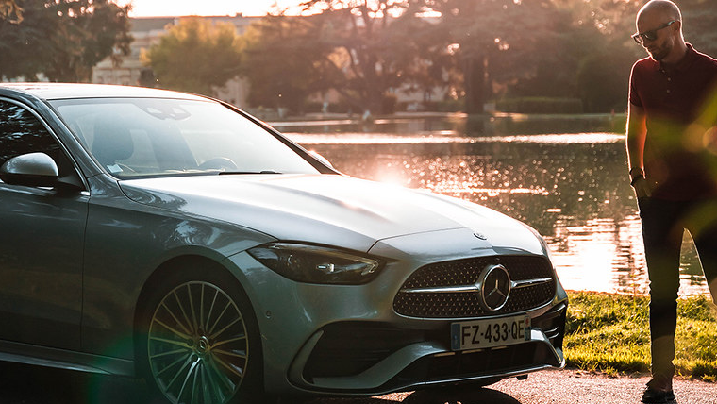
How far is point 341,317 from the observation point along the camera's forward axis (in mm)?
4917

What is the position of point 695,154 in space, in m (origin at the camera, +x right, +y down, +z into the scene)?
(1.65, -0.23, 5.95)

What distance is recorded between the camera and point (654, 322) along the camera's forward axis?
6200mm

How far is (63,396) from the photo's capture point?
6.17m

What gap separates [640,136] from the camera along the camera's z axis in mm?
6234

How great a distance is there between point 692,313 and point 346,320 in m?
4.45

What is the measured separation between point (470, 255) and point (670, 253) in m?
1.39

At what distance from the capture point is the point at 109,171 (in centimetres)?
578

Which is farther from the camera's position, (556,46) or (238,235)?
(556,46)

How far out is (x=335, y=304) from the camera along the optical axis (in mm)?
4932

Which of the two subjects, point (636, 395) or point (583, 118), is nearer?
point (636, 395)

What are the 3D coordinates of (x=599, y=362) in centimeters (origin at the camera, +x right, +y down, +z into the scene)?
(142, 95, 710)

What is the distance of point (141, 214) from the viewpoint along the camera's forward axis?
5.44 m

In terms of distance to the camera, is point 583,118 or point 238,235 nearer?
point 238,235

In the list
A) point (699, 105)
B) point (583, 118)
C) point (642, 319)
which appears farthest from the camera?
point (583, 118)

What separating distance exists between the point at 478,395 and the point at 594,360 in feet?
4.13

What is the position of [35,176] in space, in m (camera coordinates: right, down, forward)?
(-1.56, -0.12, 5.75)

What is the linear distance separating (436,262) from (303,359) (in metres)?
0.69

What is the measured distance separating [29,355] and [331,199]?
1692 mm

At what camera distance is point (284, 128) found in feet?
211

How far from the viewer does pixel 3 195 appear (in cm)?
594

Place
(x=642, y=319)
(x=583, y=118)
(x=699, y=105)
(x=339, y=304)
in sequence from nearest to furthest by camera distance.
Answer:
(x=339, y=304) < (x=699, y=105) < (x=642, y=319) < (x=583, y=118)

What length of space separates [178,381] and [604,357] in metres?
2.91
